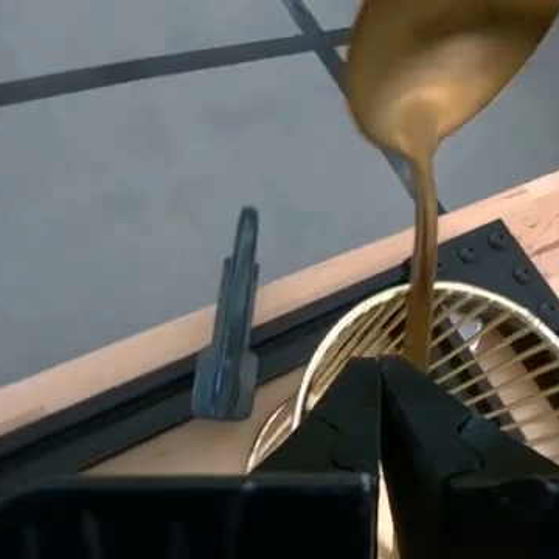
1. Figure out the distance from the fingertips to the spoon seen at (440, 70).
About 2.5 inches
